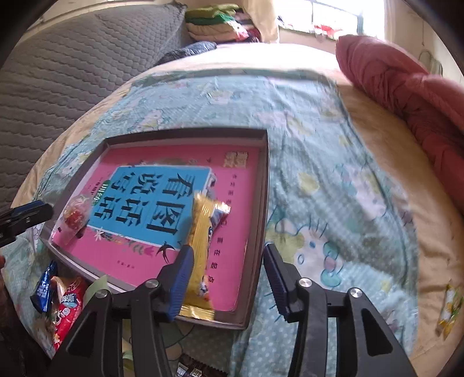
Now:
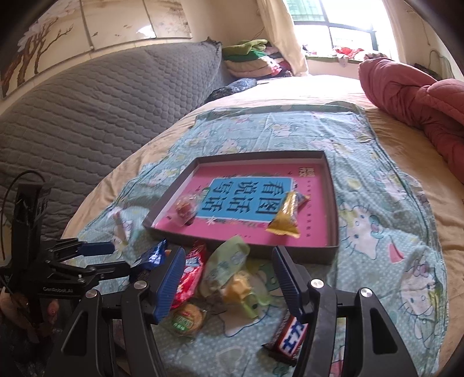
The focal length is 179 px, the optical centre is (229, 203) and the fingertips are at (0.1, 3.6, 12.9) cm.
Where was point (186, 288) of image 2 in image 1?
[61, 339]
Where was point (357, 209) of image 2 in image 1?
[305, 232]
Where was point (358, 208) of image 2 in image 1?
[308, 230]
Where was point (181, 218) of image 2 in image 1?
[71, 229]
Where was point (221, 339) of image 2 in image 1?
out of view
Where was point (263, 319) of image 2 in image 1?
out of view
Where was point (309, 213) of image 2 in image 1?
[220, 237]
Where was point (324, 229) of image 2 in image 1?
[238, 273]
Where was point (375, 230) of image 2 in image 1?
[330, 267]
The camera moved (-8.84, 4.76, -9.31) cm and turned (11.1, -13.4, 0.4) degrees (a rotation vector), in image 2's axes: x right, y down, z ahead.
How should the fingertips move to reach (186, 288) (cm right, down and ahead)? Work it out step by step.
Same point in image 1: (61, 339)
Lens distortion: too large to triangulate
Depth by eye ≈ 16.9 cm
Right of the camera ≈ -4.6 cm
Down from the camera ≈ 9.0 cm
Offset = (right, down, depth) - fingertips = (-4.6, 9.0, 16.9) - (0.1, 3.6, 12.9) = (-4.7, 5.4, 4.0) cm
Between the fingers? no
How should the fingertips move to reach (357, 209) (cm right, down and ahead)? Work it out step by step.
Same point in image 1: (305, 232)
Lens distortion: significant, but it mostly cancels in the depth
Corrected for the turn = (305, 232) rotated by (-11.1, 13.4, -0.4) degrees = (368, 276)
Parallax in y = 276 - 209 = 67 px
Pixels from centre = 276 - 203 = 73 px
Depth = (focal length * move down - pixels from centre * move ahead) / parallax = (179 * 4.76 - 73 * (-9.31)) / 67 = (852.04 - (-679.63)) / 67 = 1531.67 / 67 = 22.9 cm
Right of the camera ≈ 20.0 cm
Down from the camera ≈ 1.0 cm
Offset = (right, down, depth) - fingertips = (20.0, 1.0, 22.9) - (0.1, 3.6, 12.9) = (19.9, -2.6, 10.0) cm
Between the fingers? no
